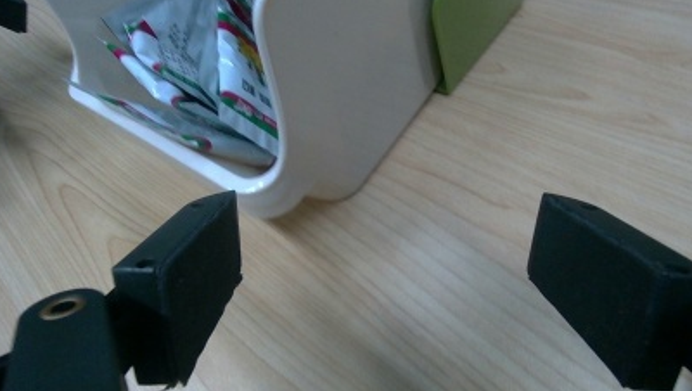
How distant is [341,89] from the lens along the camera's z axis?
13.6cm

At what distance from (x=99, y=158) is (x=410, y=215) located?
0.190 metres

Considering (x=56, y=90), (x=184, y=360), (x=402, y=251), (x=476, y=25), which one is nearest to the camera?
(x=184, y=360)

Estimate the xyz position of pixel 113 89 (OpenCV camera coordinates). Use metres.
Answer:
(-0.116, -0.053, 0.186)

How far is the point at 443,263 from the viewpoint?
162 millimetres

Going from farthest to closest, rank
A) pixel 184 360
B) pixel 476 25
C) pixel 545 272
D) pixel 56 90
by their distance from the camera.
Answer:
pixel 56 90
pixel 476 25
pixel 545 272
pixel 184 360

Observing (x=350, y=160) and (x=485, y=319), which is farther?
(x=350, y=160)

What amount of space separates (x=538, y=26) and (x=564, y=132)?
4.09 inches

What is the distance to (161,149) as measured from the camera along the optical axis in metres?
0.142

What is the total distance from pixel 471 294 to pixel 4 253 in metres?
0.231

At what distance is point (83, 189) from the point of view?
0.701 feet

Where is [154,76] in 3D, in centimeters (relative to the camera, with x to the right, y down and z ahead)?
(-7.8, -4.8, 15.2)

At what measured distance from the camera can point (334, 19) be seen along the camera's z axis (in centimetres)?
11.5

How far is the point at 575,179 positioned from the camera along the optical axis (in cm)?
18.0

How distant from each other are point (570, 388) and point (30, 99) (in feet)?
1.214

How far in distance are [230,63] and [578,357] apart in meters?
0.174

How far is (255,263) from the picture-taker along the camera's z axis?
17.3 cm

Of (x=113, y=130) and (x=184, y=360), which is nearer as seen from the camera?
(x=184, y=360)

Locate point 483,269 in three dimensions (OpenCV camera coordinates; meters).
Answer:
(0.058, 0.031, 0.159)

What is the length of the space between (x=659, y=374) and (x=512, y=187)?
12.4cm

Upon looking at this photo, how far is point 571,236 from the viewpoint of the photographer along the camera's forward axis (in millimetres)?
82

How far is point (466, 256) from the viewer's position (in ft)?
0.535

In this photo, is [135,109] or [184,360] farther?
[135,109]
